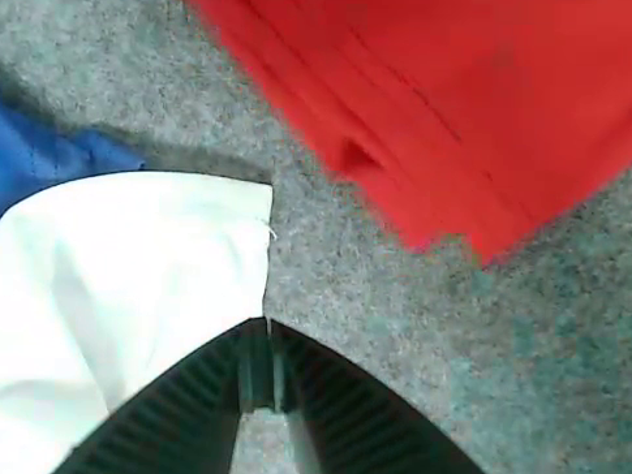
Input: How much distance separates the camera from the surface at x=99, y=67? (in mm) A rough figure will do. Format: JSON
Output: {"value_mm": 176}
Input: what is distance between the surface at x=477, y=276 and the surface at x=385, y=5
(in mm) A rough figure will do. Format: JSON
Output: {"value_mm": 92}
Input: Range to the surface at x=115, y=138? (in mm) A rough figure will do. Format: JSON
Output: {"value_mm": 182}
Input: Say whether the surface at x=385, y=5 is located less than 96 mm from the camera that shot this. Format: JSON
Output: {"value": false}
